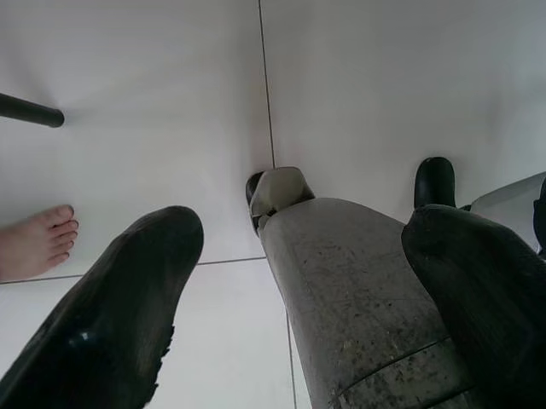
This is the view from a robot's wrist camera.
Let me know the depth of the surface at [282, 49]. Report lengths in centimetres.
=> About 56.5 cm from the camera.
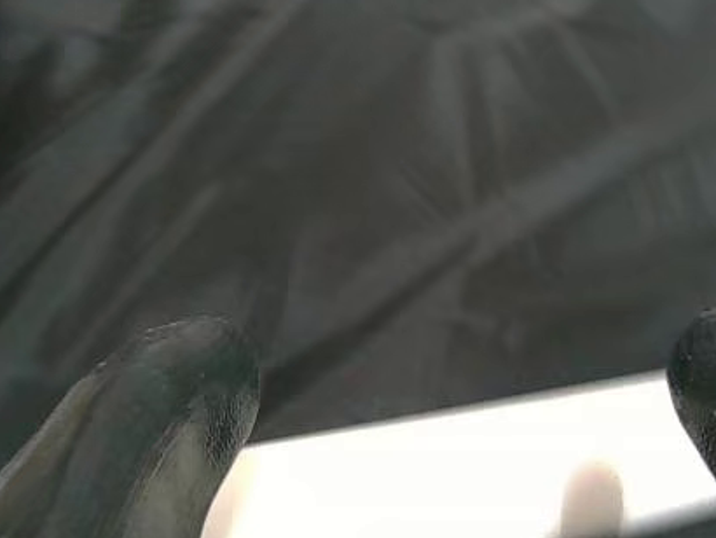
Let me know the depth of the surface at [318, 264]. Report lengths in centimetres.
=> About 24.7 cm from the camera.
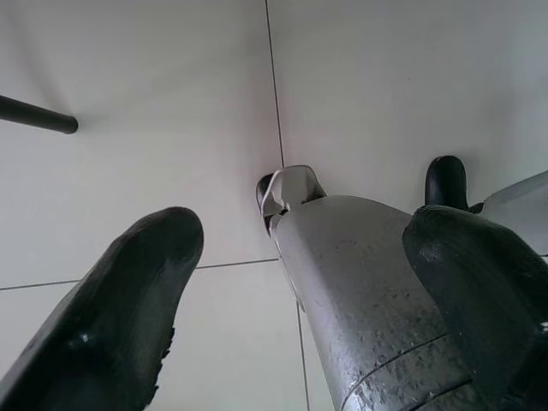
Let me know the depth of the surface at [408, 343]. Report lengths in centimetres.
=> About 9.6 cm from the camera.
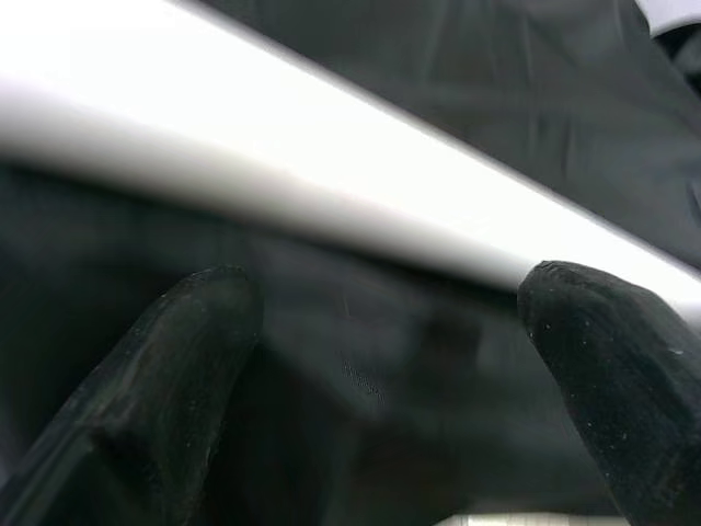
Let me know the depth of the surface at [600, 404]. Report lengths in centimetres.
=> About 7.0 cm from the camera.
